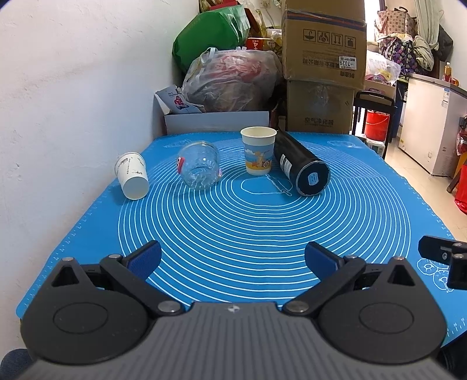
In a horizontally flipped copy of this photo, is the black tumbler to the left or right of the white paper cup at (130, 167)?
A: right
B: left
B
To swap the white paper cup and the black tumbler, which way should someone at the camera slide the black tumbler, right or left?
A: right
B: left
B
